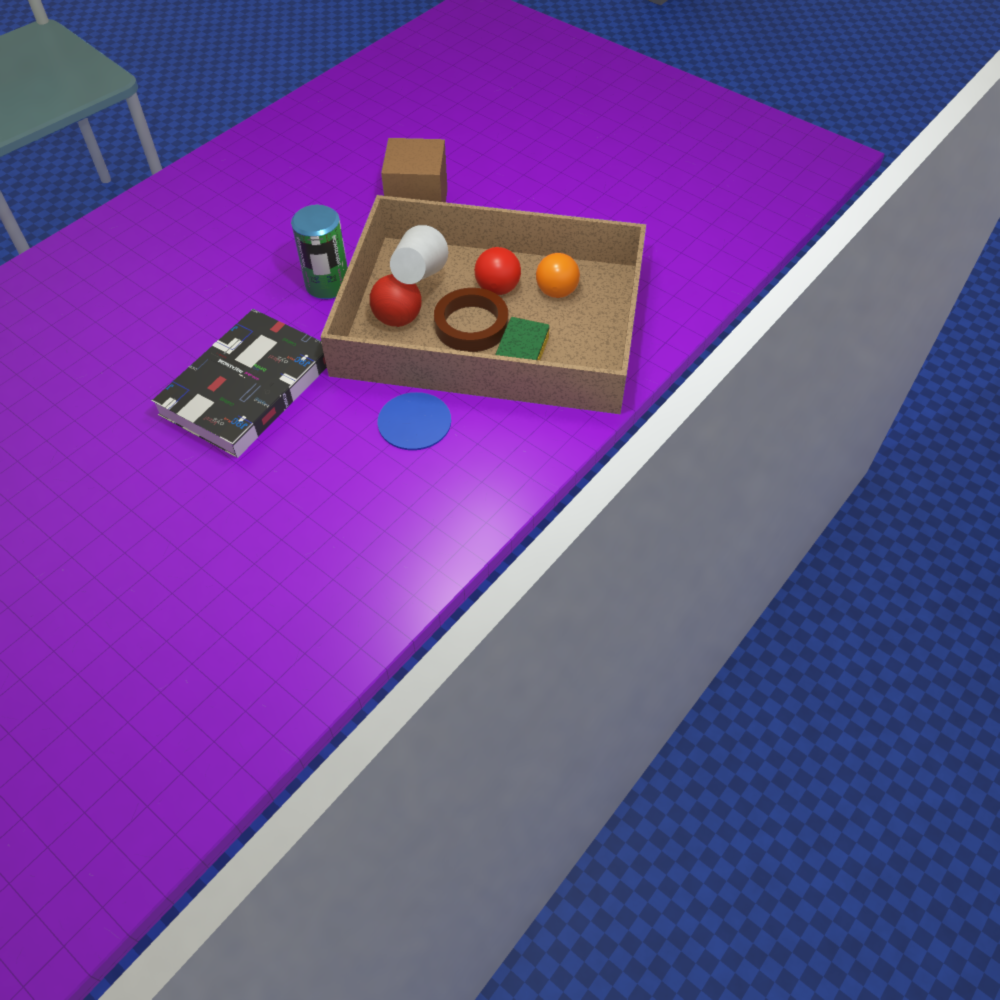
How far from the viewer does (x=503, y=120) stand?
1.641 meters

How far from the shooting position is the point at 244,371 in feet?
4.128

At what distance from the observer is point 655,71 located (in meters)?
1.730

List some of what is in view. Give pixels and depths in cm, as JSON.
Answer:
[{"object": "box", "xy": [415, 169], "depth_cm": 141.0}]

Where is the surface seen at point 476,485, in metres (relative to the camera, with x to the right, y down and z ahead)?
(-0.029, -0.018, 1.184)

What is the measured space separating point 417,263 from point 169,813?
737mm

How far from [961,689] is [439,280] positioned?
4.112 ft

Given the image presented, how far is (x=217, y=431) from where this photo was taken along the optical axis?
1.198 m

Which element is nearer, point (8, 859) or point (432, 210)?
point (8, 859)

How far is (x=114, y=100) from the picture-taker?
2172mm

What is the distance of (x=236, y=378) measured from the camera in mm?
1251

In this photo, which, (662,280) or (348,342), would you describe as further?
(662,280)

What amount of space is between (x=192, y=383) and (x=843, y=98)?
98.89 inches

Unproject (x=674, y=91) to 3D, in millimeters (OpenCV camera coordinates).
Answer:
(313, -733, 1692)

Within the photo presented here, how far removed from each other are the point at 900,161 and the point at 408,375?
2.135 feet

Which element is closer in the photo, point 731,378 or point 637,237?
point 731,378

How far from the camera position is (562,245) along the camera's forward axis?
4.624 ft

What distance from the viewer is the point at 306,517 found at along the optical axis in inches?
45.52
